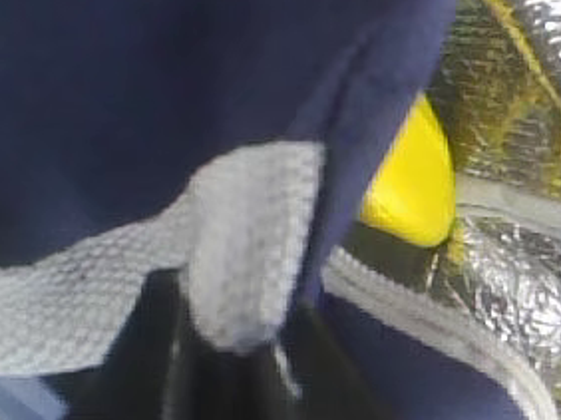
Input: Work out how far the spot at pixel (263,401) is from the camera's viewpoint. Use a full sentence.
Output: The distance between the lens and the spot at pixel (263,401) is 9.2cm.
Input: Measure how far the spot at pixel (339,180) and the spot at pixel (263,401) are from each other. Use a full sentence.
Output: The spot at pixel (339,180) and the spot at pixel (263,401) are 2.7cm apart.
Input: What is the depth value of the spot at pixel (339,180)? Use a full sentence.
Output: The spot at pixel (339,180) appears at a camera distance of 10.8cm.
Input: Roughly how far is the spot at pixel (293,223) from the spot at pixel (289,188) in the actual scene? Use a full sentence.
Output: The vector from the spot at pixel (293,223) to the spot at pixel (289,188) has a length of 0.4cm.
